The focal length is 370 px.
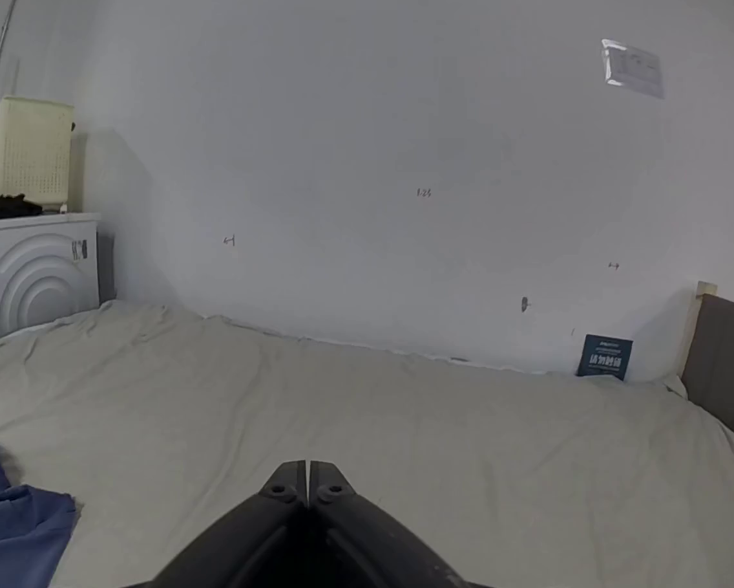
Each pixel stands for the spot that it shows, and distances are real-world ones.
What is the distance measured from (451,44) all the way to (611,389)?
1089 mm

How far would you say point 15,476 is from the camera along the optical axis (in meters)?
0.30

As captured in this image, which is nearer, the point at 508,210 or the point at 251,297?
the point at 508,210

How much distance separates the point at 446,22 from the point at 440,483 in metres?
1.20

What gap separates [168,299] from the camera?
1.30 metres

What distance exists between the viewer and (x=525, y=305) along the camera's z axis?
1.04 m

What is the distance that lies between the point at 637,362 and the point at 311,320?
3.575 ft

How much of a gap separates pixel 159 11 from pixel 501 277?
170.6cm

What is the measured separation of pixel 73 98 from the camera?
126.0cm

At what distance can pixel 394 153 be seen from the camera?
104.2 cm

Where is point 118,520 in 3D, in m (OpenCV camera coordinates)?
(-0.284, 0.269, 0.308)

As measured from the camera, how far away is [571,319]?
39.96 inches

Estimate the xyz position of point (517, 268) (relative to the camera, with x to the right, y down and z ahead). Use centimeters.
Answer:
(44.2, -7.5, 102.8)

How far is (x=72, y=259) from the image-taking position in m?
1.08

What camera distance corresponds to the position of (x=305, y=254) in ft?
3.78

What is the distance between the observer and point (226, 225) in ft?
3.92

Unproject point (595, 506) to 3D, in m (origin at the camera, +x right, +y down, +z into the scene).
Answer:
(0.351, 0.305, 0.422)

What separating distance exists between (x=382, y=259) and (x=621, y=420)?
0.78m

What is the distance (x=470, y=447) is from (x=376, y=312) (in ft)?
2.00

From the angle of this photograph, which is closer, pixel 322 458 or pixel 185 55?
pixel 322 458

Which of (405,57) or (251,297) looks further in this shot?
(251,297)

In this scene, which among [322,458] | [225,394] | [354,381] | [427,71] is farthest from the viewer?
[427,71]

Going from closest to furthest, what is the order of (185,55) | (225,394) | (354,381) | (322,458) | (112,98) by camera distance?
(322,458) → (225,394) → (354,381) → (185,55) → (112,98)
